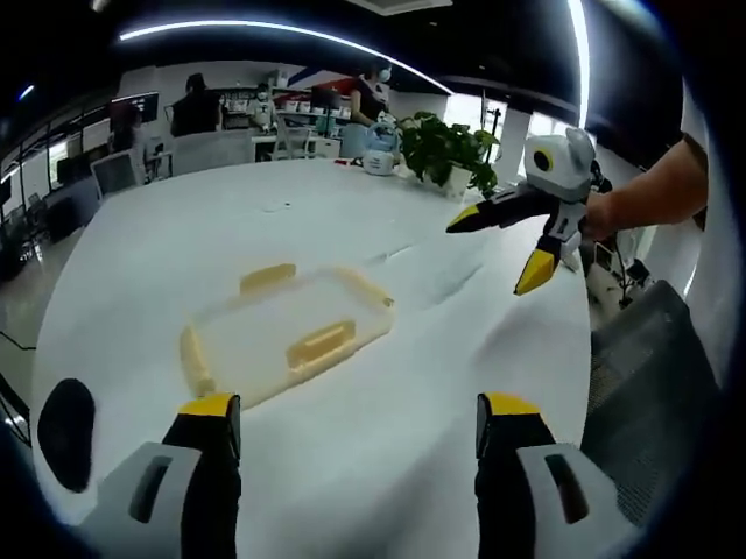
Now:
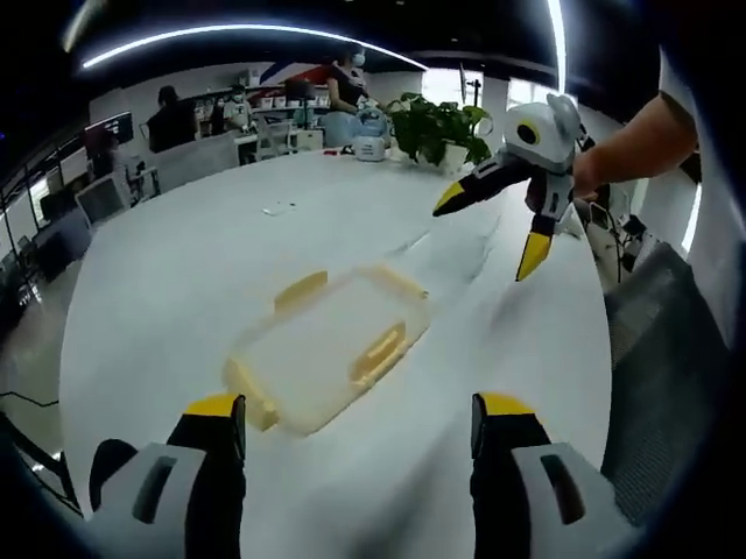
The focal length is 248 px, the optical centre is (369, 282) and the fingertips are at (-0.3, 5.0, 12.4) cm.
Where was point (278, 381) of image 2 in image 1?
[224, 355]
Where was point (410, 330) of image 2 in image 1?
[364, 331]
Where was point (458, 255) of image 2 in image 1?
[436, 272]
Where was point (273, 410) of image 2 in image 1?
[210, 378]
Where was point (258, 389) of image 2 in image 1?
[203, 359]
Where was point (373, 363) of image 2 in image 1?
[312, 354]
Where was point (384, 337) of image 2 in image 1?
[327, 330]
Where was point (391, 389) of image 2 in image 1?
[332, 383]
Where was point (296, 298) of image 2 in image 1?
[262, 285]
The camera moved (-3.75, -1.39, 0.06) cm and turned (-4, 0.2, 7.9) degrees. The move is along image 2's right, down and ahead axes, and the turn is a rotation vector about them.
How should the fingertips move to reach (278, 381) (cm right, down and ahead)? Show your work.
In image 1: (224, 355)
Lens distortion: too large to triangulate
Depth ≈ 17.6 cm
Right of the camera ≈ -7.2 cm
Down from the camera ≈ 7.9 cm
From the fingertips = (right, down, depth) − fingertips = (-7.2, 7.9, 17.6) − (-0.3, 5.0, 12.4) = (-6.9, 2.9, 5.2) cm
Between the fingers? no
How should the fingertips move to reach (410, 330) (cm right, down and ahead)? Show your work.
In image 1: (364, 331)
Lens distortion: small
With the camera's turn undone = (364, 331) rotated by (4, -0.2, -7.9) degrees = (369, 314)
Parallax in x = 369 − 410 = -41 px
Pixels from centre = 369 − 369 = 0 px
Depth = (focal length × move right − pixels from centre × move ahead) ÷ parallax = (248 × (-3.75) − 0 × 0.06) ÷ (-41) = (-930 − 0) ÷ (-41) = -930 ÷ (-41) = 22.7 cm
Right of the camera ≈ 3.9 cm
Down from the camera ≈ 4.5 cm
From the fingertips = (right, down, depth) − fingertips = (3.9, 4.5, 22.7) − (-0.3, 5.0, 12.4) = (4.2, -0.5, 10.3) cm
Between the fingers? no
